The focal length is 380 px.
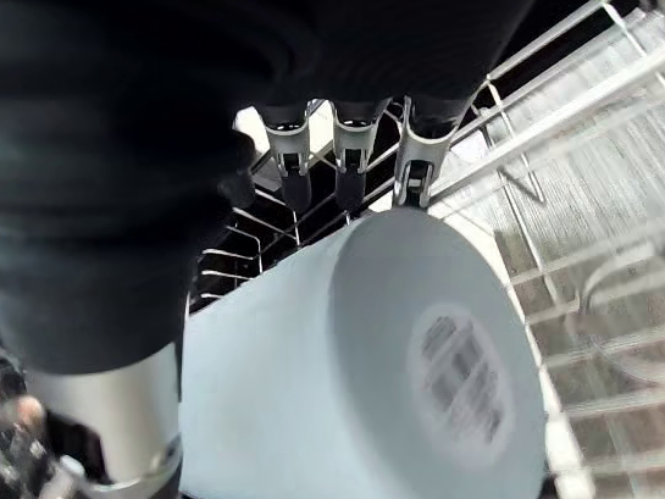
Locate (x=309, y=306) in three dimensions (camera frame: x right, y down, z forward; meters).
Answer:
(-0.005, 0.013, 0.085)

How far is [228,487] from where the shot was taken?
0.359 feet

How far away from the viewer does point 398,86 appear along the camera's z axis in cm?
8.2

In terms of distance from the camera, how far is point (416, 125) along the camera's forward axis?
0.122m

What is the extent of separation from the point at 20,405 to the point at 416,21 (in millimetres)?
146

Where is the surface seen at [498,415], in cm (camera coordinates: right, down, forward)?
(4.3, 4.3, 10.2)

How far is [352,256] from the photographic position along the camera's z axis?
0.087 metres

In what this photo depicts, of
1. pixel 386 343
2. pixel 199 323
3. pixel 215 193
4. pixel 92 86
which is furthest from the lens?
pixel 199 323

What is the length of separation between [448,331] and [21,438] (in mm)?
130

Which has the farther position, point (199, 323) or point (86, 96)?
point (199, 323)

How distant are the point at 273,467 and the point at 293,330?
0.122 ft

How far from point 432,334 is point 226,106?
0.229 feet

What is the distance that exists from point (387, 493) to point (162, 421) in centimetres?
4.9

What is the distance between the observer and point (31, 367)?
62mm

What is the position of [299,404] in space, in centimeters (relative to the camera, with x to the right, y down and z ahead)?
(-0.8, 3.5, 8.6)

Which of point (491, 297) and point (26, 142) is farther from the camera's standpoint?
point (491, 297)

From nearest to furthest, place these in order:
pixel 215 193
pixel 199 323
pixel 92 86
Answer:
pixel 92 86
pixel 215 193
pixel 199 323

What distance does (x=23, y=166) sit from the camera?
0.045 metres

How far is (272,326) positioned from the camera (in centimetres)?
9.3

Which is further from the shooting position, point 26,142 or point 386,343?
point 386,343

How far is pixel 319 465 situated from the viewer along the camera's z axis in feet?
0.279

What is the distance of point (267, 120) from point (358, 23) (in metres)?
0.080

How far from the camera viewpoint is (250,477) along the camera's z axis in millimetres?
102
